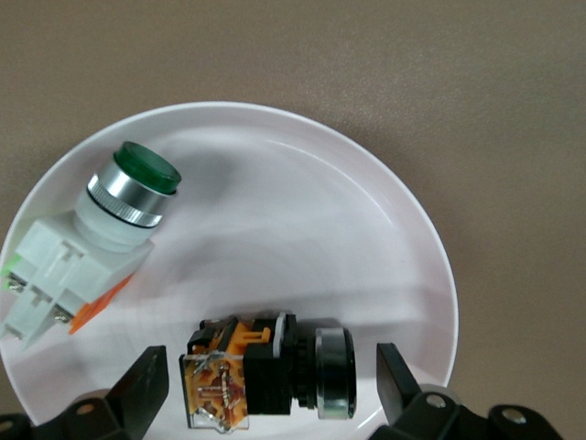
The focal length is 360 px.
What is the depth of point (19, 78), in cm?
13.7
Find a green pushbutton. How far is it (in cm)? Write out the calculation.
Location: (137, 160)
Opposite edges: (119, 150), (177, 186)
Size in pixels = √((177 − 119)² + (186 − 150)²) = 68 px
Physical size ≈ 2.2 cm
Depth = focal length × physical size ÷ size in pixels = 360 × 2.2 ÷ 68 = 11.6 cm
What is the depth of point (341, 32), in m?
0.133
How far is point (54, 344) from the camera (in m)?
0.150
